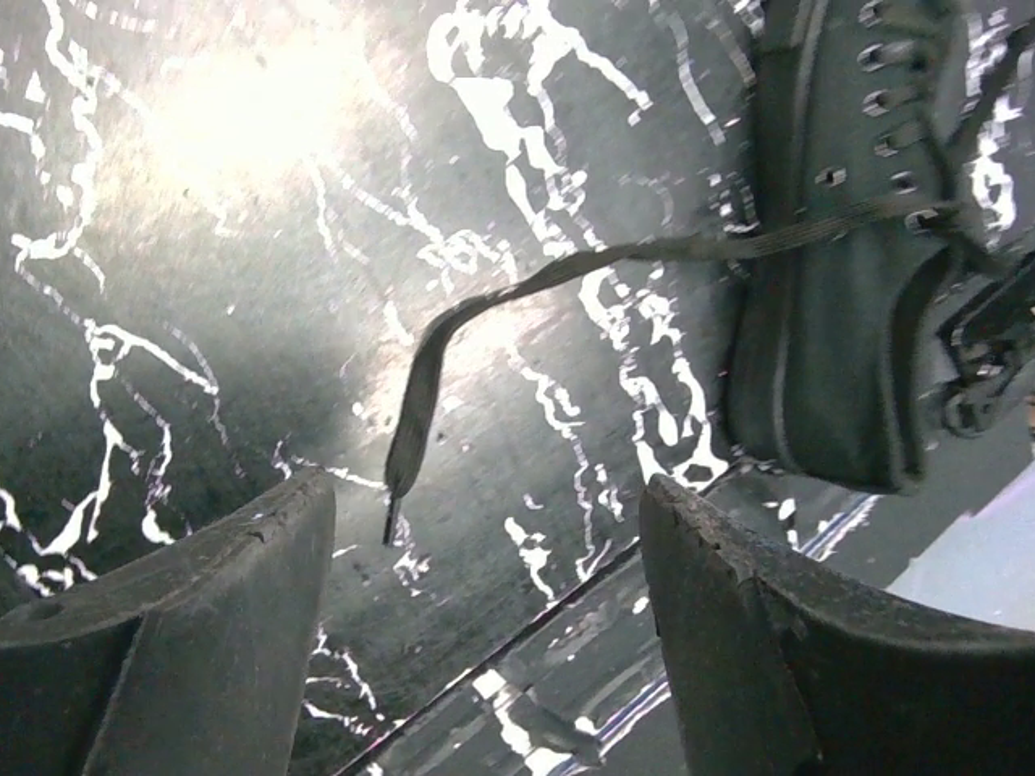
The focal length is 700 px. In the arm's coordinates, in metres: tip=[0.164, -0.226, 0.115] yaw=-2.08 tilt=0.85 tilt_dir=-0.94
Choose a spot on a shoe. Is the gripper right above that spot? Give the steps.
Shoe: pixel (862, 241)
Where the gripper would land: (359, 411)
Gap right in the picture ≈ 0.184 m
Gap up in the picture ≈ 0.062 m
Picture right, in the arm's axes = (cos(yaw), sin(yaw)) = (cos(-2.08), sin(-2.08)) = (-0.487, -0.873)
Picture up, in the arm's axes = (-sin(yaw), cos(yaw)) = (0.873, -0.487)
Move = gap right × picture right + gap up × picture up = 0.184 × (-0.487, -0.873) + 0.062 × (0.873, -0.487) = (-0.035, -0.191) m
Target = tip + move = (0.164, -0.226) + (-0.035, -0.191) = (0.129, -0.417) m
Length of the move = √((-0.035)² + (-0.191)²) = 0.194 m
Lined up (within 0.02 m)? 0.194 ≥ 0.02, so no
